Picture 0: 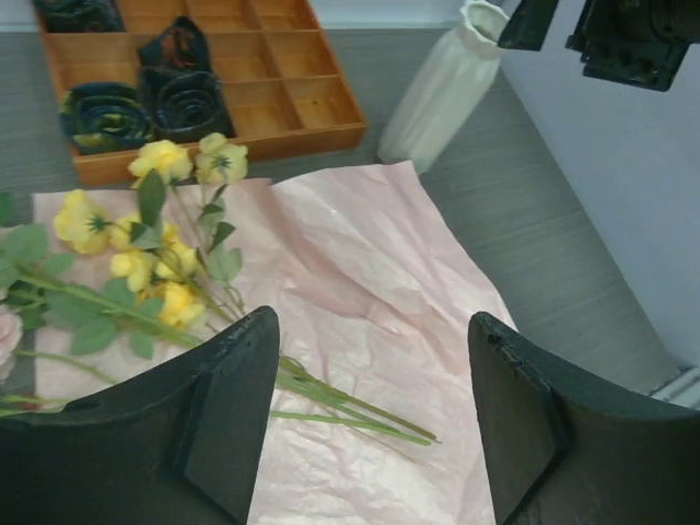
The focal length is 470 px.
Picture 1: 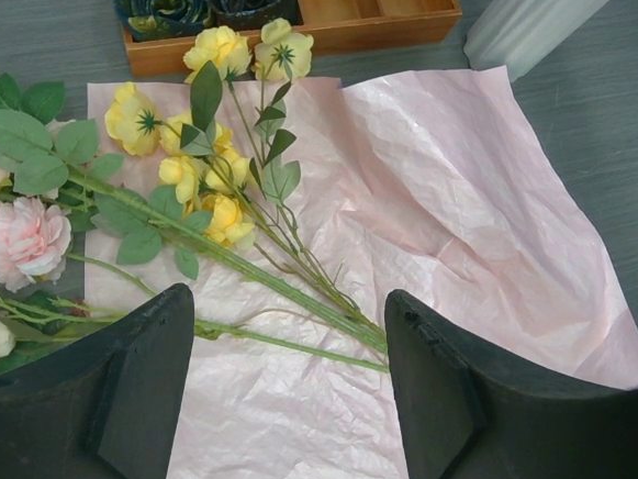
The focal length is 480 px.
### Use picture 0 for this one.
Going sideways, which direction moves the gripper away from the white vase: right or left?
Left

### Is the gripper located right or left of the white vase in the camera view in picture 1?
Left

